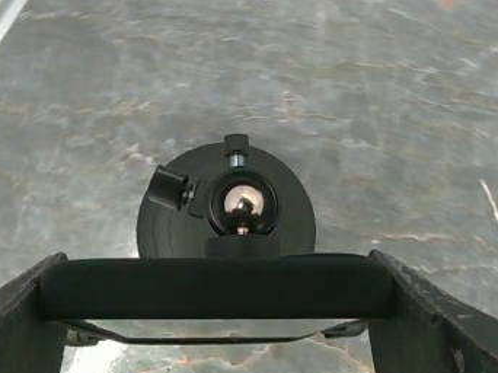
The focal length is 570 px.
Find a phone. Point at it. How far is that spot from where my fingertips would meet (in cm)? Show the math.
Where the fingertips would meet: at (221, 270), depth ≈ 14.9 cm
Phone: at (217, 289), depth ≈ 11.3 cm
Ahead = object depth − fingertip depth = 11.3 − 14.9 = -3.6 cm
Right of the fingertips ≈ 0.0 cm
Down from the fingertips ≈ -0.1 cm
Straight-line distance = √(ahead² + right² + down²) = √((-3.6)² + 0.0² + (-0.1)²) = 3.6 cm
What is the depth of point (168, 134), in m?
0.402
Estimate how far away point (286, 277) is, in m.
0.114
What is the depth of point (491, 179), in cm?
39.7
